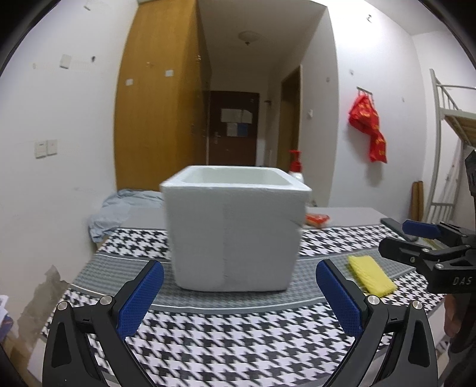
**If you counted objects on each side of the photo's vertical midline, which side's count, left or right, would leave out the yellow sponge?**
left

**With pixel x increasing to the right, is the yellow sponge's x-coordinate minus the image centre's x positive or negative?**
positive

